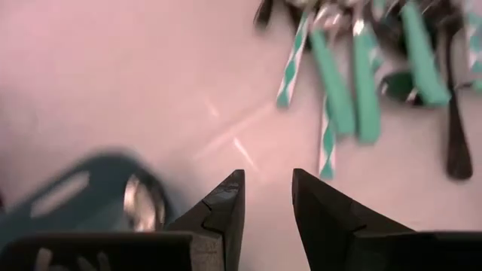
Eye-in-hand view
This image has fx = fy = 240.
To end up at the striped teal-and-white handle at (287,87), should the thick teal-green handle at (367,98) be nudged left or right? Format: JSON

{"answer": "left"}

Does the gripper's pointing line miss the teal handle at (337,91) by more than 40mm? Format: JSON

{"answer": true}

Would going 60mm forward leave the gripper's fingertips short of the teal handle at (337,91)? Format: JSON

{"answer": true}

